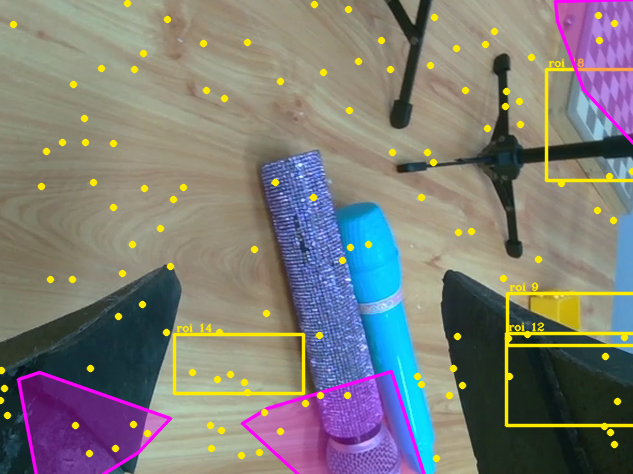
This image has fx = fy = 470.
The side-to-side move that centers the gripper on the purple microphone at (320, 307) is 0.7 cm right.
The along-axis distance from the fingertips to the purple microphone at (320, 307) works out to 5.9 cm.
